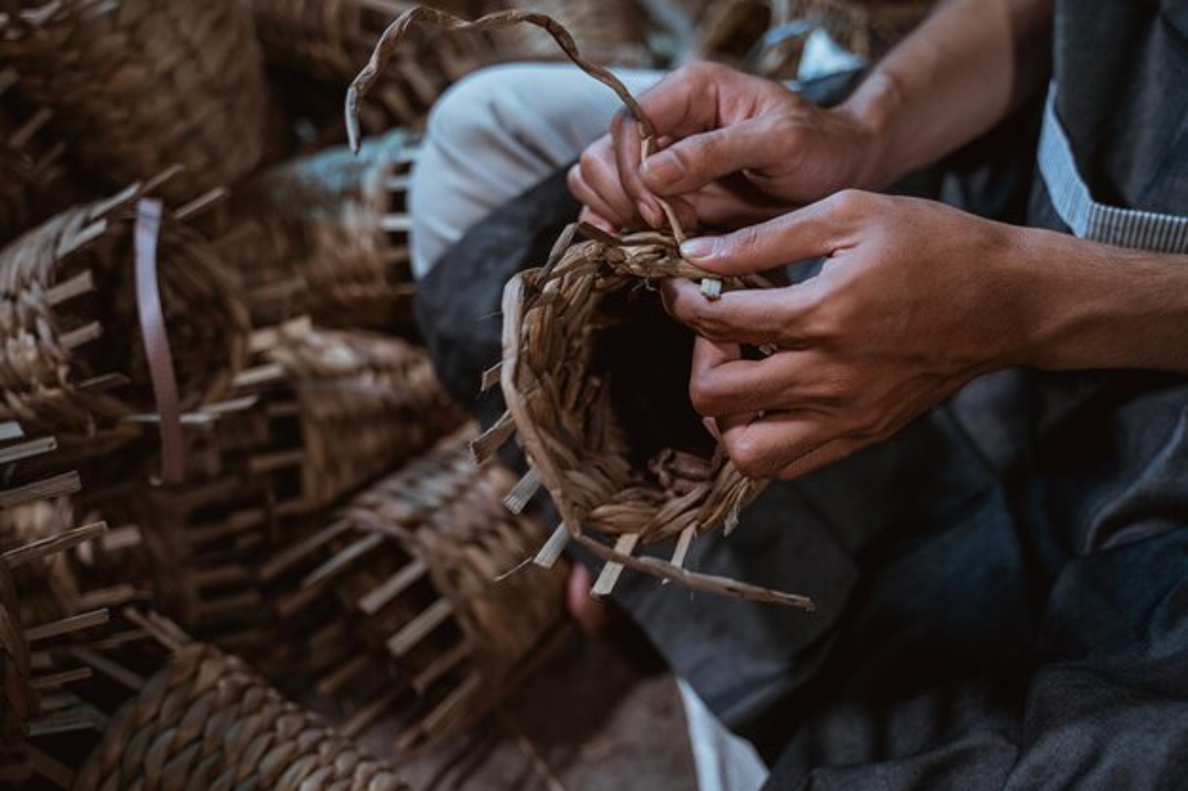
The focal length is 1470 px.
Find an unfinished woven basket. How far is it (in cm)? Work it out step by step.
Pixel: (426, 596)
Opposite edges: (357, 729), (471, 429)
Size in pixels = sqrt((471 - 357)^2 + (729 - 429)^2) = 321 px
Physical size ≈ 16.4 cm
Distance = focal length * physical size / size in pixels = 1470 * 16.4 / 321 = 75.1 cm
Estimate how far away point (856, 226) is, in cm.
48.8
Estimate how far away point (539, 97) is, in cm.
70.8
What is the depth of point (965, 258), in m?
0.490
